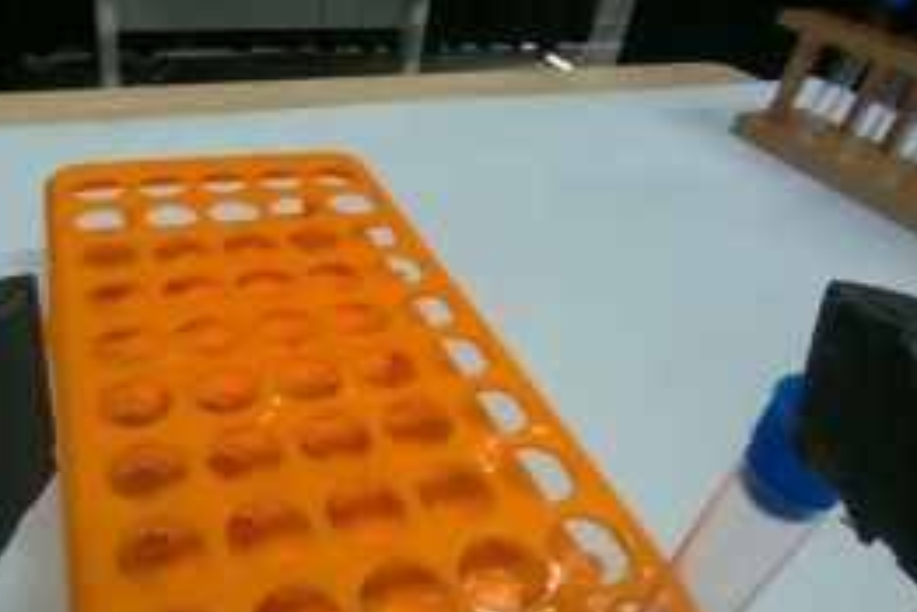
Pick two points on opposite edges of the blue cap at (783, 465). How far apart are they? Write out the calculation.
True size ≈ 1.8 cm
Edge pixels: (767, 407), (798, 518)
Size in pixels = √((798 − 767)² + (518 − 407)²) = 115 px
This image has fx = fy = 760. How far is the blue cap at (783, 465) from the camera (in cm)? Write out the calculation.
Depth = focal length × true size / size in pixels = 760 × 1.8 / 115 = 11.9 cm
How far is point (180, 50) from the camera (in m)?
2.201
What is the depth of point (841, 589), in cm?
22.6
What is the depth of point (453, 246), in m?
0.361
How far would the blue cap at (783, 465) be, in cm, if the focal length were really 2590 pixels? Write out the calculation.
Depth = focal length × true size / size in pixels = 2590 × 1.8 / 115 = 40.5 cm
